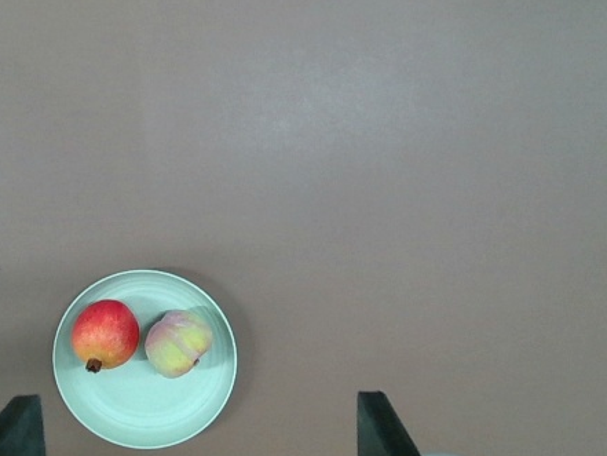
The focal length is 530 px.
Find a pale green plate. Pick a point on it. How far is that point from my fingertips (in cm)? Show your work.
Where the fingertips would meet: at (200, 402), depth ~ 16.4 cm
Pale green plate: at (136, 407), depth ~ 66.7 cm
Ahead = object depth - fingertip depth = 66.7 - 16.4 = 50.3 cm
Right of the fingertips ~ -11.3 cm
Down from the fingertips ~ 18.9 cm
Straight-line distance = sqrt(ahead**2 + right**2 + down**2) = sqrt(50.3**2 + (-11.3)**2 + 18.9**2) = 54.9 cm
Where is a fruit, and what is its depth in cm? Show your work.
Position in the image: (105, 334)
Edge pixels: (74, 350), (135, 319)
Span in the image = sqrt((135 - 74)**2 + (350 - 319)**2) = 68 px
Physical span ~ 7.6 cm
Depth = focal length * physical span / span in the image = 530 * 7.6 / 68 = 59.2 cm
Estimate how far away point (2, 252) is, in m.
0.664
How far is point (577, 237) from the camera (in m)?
0.662
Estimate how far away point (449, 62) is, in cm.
64.7
